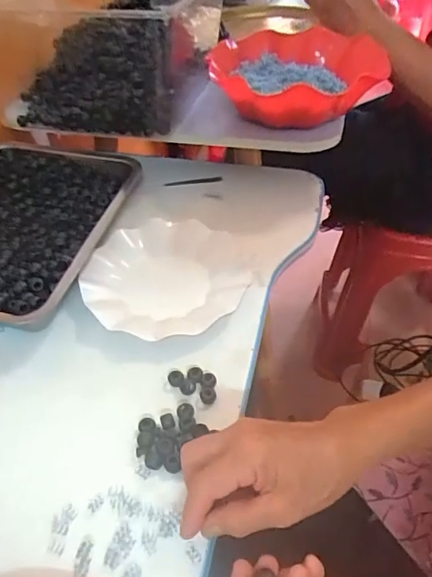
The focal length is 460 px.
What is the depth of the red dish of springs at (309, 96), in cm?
62.3
